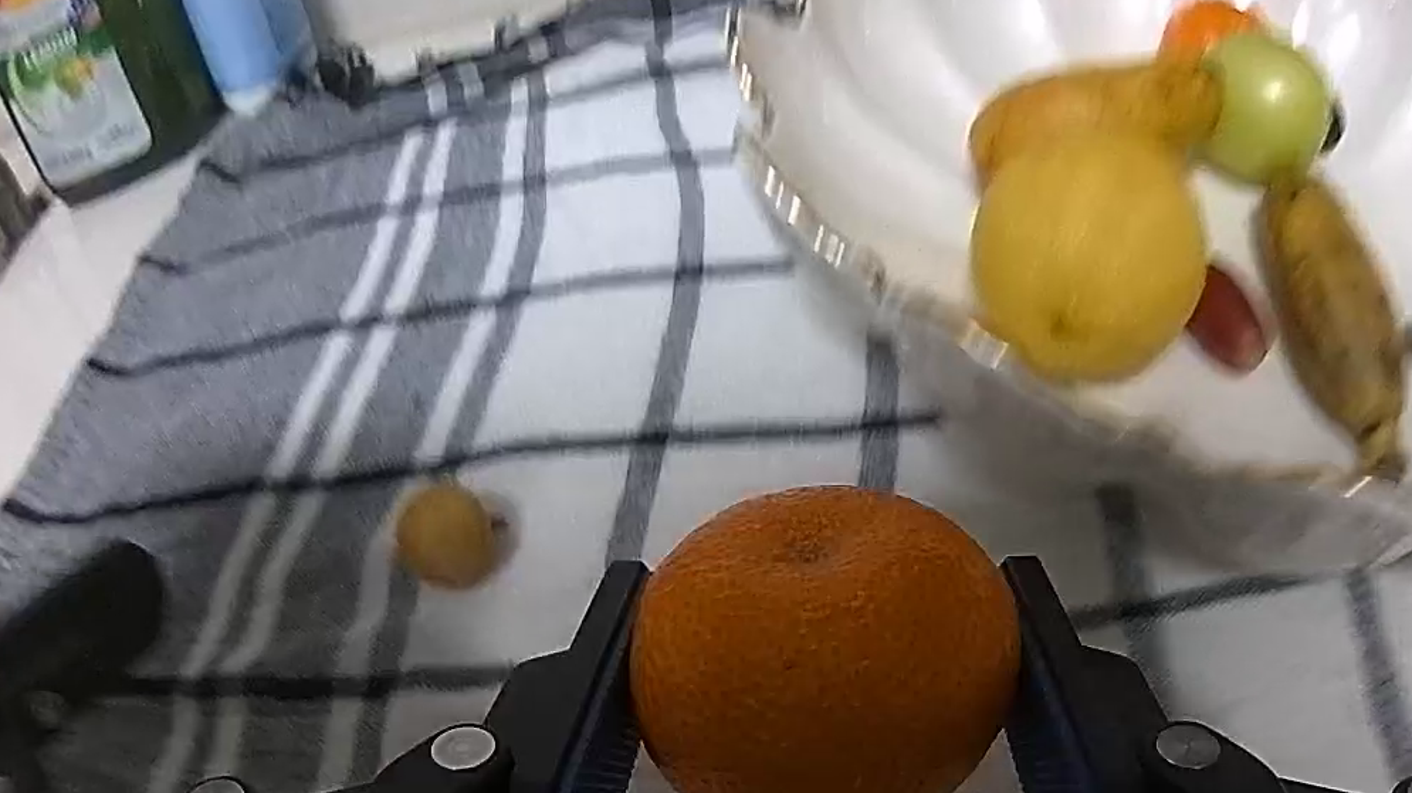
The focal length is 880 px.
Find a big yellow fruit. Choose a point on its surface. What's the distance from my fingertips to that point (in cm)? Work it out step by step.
Where the fingertips would meet: pixel (828, 591), depth ~ 12.9 cm
Big yellow fruit: pixel (1089, 254), depth ~ 17.2 cm
Forward = object depth - fingertip depth = 17.2 - 12.9 = 4.3 cm
Right of the fingertips ~ 5.3 cm
Down from the fingertips ~ -5.6 cm
Total distance = sqrt(forward**2 + right**2 + down**2) = sqrt(4.3**2 + 5.3**2 + (-5.6)**2) = 8.8 cm
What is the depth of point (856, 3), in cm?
26.1
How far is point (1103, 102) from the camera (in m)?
0.21
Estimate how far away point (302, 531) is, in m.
0.19
